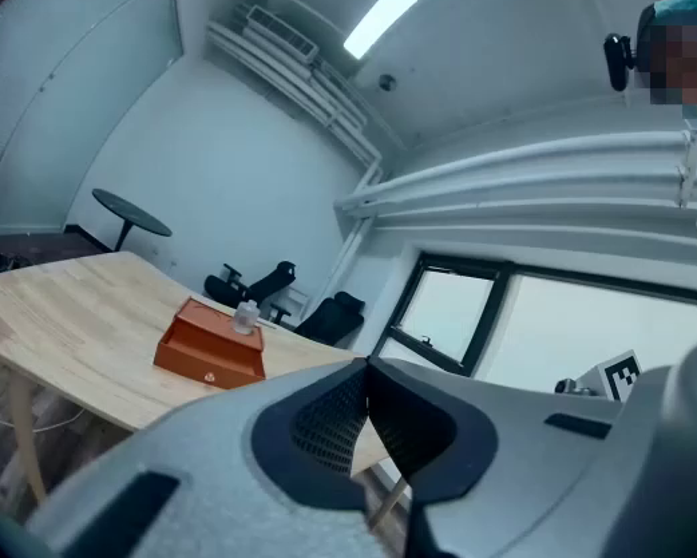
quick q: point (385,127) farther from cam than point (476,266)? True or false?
True.
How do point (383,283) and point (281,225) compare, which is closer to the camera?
Point (383,283).
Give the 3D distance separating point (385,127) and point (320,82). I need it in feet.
About 3.2 ft.
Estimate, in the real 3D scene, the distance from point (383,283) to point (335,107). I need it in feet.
About 6.7 ft.
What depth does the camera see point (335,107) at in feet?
About 6.1 ft.
